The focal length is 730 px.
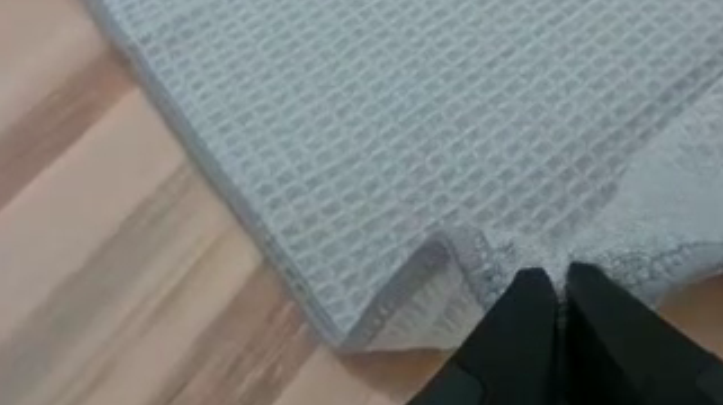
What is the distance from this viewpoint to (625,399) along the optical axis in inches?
2.69

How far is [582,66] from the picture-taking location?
0.249 m

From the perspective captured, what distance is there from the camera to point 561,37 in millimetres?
258

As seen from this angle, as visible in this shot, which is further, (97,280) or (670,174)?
(97,280)

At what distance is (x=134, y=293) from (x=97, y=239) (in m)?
0.027

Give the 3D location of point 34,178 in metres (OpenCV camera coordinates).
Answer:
(-0.116, -0.009, 0.286)

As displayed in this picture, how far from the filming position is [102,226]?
26.8 centimetres

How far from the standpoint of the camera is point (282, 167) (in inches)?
10.32

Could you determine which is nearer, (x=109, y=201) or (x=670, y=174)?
(x=670, y=174)

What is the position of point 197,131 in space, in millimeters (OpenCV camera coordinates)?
(-59, -26, 280)

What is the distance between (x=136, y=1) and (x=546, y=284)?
0.903 feet

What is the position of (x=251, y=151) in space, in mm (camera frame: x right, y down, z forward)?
(-38, -18, 269)

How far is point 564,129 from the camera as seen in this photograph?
238mm

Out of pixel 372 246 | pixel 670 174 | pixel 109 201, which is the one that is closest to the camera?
pixel 670 174

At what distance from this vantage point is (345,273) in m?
0.235

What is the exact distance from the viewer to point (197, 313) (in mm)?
241

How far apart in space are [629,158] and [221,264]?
0.137 metres

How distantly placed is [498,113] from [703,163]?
7.1 centimetres

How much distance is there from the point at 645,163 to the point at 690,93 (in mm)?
35

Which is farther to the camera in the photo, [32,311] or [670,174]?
[32,311]

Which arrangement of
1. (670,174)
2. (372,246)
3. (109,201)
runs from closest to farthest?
(670,174) → (372,246) → (109,201)

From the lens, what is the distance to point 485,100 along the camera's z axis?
0.830 ft
